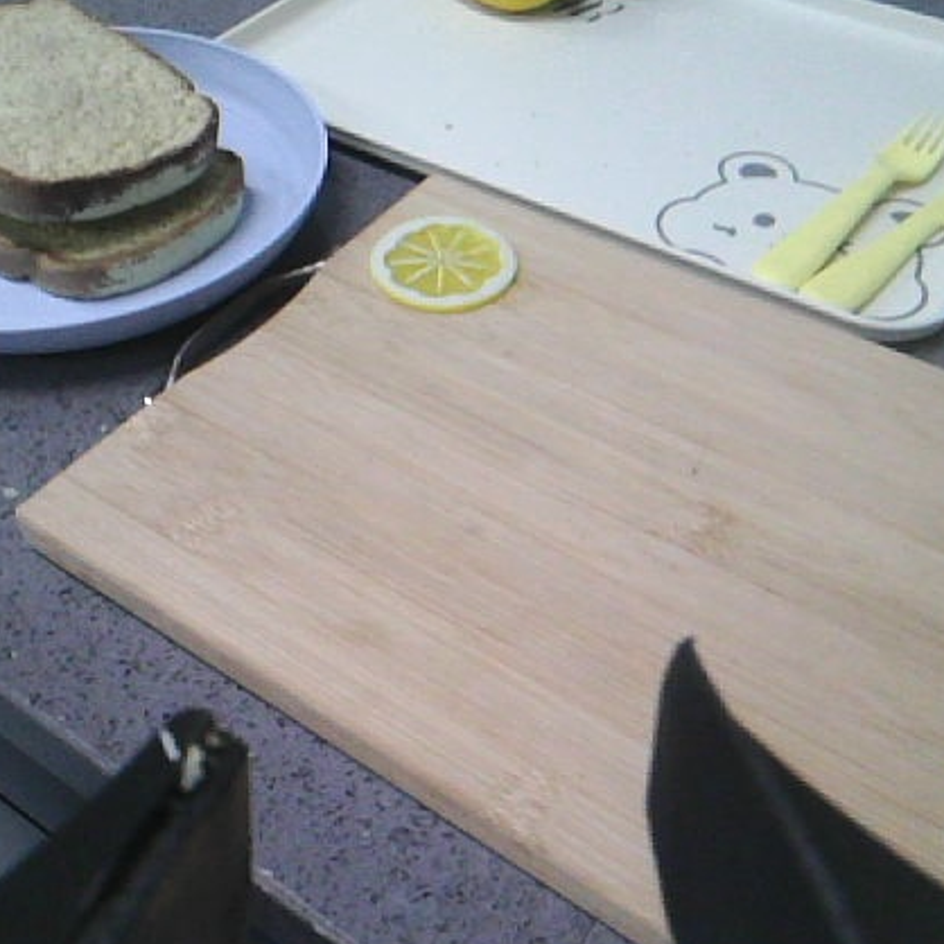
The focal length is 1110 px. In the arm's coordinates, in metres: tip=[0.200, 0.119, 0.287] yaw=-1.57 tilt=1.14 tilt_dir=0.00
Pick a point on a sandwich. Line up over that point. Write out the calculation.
Sandwich: pixel (62, 159)
Going straight down, the gripper lands: below the picture
Error right in the picture ~ -0.138 m
Error up in the picture ~ 0.322 m
Picture right, in the arm's axes = (cos(yaw), sin(yaw)) = (cos(-1.57), sin(-1.57)) = (0.001, -1.000)
Picture up, in the arm's axes = (-sin(yaw), cos(yaw)) = (1.000, 0.001)
Move = error right * picture right + error up * picture up = -0.138 * (0.001, -1.000) + 0.322 * (1.000, 0.001) = (0.322, 0.138) m
Goal = tip + move = (0.200, 0.119) + (0.322, 0.138) = (0.522, 0.257) m
Length of the move = sqrt(0.322**2 + 0.138**2) = 0.350 m
Lined up before the move (within 0.02 m)? 0.350 >= 0.02, so no
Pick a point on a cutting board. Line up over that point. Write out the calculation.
Cutting board: pixel (443, 531)
Going straight down, the gripper lands: below the picture
Error right in the picture ~ 0.002 m
Error up in the picture ~ 0.175 m
Picture right, in the arm's axes = (cos(yaw), sin(yaw)) = (cos(-1.57), sin(-1.57)) = (0.001, -1.000)
Picture up, in the arm's axes = (-sin(yaw), cos(yaw)) = (1.000, 0.001)
Move = error right * picture right + error up * picture up = 0.002 * (0.001, -1.000) + 0.175 * (1.000, 0.001) = (0.175, -0.002) m
Goal = tip + move = (0.200, 0.119) + (0.175, -0.002) = (0.375, 0.117) m
Length of the move = sqrt(0.175**2 + (-0.002)**2) = 0.175 m
Lined up before the move (within 0.02 m)? 0.175 >= 0.02, so no
